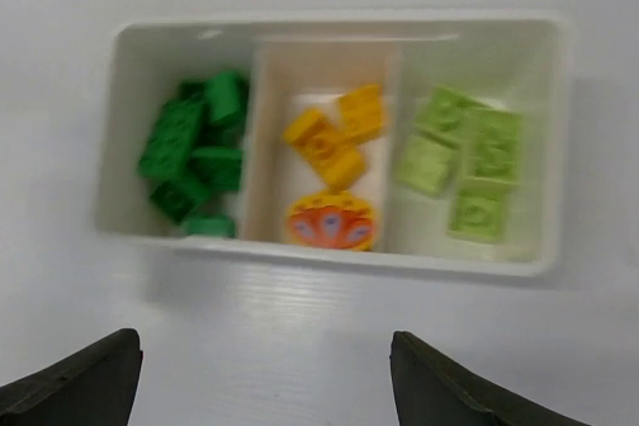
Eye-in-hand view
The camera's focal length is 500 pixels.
<question>which way does the dark green lego at <216, 164> need to move to get to the white tray at <506, 58>? left or right?
(1) left
(2) right</question>
<answer>(2)</answer>
<question>Relative to the photo, should the white tray at <506, 58> be pushed down or up so it arrives at the dark green lego at <216, 164>?
(1) down
(2) up</question>
<answer>(1)</answer>
<question>Is 500 mm forward too far, in the sense that the gripper's fingertips would go past the white tray at <506, 58>?
(1) No
(2) Yes</question>
<answer>(2)</answer>
